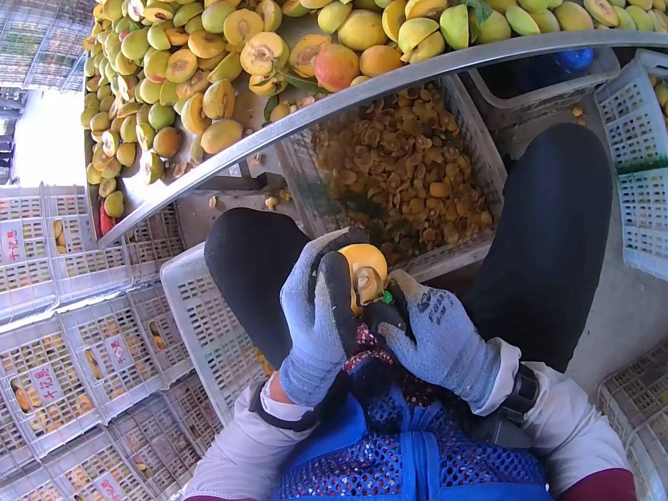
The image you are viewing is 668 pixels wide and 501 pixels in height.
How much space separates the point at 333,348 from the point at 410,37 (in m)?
0.33

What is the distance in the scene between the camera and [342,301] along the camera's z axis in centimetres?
22.2

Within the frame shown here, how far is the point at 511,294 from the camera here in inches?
12.42

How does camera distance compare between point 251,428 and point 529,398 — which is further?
point 251,428

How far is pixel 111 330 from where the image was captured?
0.70 metres

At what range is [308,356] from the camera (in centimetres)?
24.5

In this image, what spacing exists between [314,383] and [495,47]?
1.353 ft

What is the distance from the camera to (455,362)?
0.23 m

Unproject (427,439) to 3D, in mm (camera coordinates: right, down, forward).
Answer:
(73, 146, 189)

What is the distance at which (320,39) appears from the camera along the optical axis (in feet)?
1.06

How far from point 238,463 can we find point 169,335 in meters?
0.79

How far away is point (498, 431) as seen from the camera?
0.637 feet

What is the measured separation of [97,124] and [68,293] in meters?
0.45

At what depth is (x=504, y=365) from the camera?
225 mm

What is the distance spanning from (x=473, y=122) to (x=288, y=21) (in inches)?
13.40

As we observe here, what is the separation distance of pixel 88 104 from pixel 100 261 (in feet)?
1.49

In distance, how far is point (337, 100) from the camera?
31.4 centimetres

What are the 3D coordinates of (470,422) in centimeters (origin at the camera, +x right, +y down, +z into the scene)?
(13.4, 16.6, 23.1)

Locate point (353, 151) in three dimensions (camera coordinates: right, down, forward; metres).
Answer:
(0.045, -0.225, 0.651)
